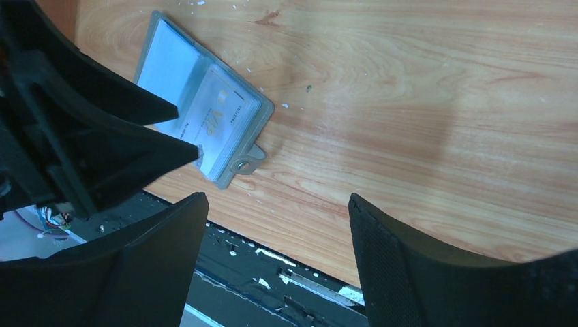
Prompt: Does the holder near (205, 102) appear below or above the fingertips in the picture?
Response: above

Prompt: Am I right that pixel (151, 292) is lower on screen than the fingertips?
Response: yes

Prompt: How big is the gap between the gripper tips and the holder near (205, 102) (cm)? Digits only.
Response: 15.8

